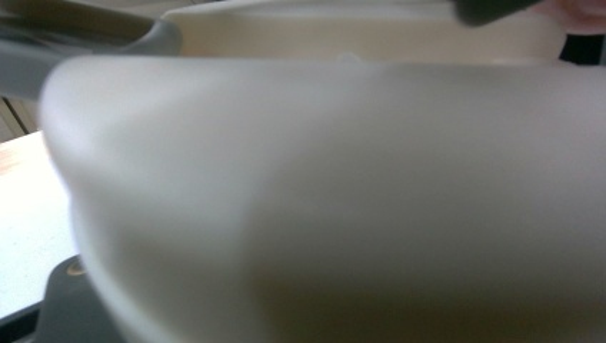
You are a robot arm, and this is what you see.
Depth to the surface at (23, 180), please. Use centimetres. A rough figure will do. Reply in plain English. In camera coordinates, the surface at (23, 180) has a depth of 20 cm.
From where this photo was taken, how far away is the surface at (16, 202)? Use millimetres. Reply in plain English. From the viewpoint of this photo, the surface at (16, 202) is 184 mm away.
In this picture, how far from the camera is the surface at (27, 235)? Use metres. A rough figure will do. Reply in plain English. Along the camera's viewing axis, the surface at (27, 235) is 0.16 m out.
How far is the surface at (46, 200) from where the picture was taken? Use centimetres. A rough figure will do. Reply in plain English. The surface at (46, 200) has a depth from the camera of 19 cm.
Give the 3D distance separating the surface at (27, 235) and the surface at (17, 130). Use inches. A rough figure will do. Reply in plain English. The surface at (27, 235) and the surface at (17, 130) sit about 49 in from each other.
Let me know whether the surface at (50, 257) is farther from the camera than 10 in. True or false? False.
